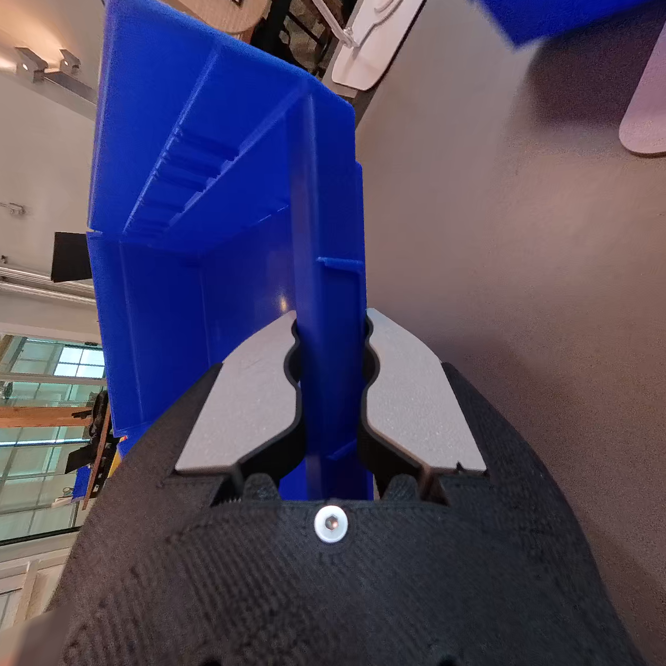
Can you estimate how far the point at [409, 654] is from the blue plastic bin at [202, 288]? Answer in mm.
roughly 335 mm
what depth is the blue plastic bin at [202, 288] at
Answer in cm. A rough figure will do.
roughly 32 cm
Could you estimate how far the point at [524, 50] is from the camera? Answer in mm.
roughly 216 mm
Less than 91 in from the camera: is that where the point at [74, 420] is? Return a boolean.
false
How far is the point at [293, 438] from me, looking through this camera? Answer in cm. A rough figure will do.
roughly 7 cm
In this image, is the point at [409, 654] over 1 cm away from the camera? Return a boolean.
true
